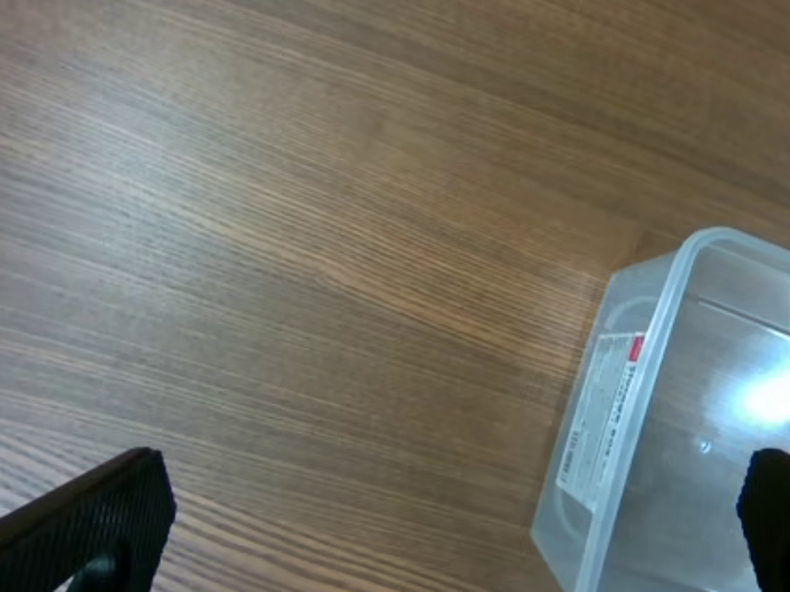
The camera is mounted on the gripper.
(1) Where does the container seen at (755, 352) sit laterally compared with the fingertips?
Solution: right by 17.9 centimetres
(2) Is the container still farther away than 10 centimetres along the line the tool tip is pointing? True or false?
Solution: true
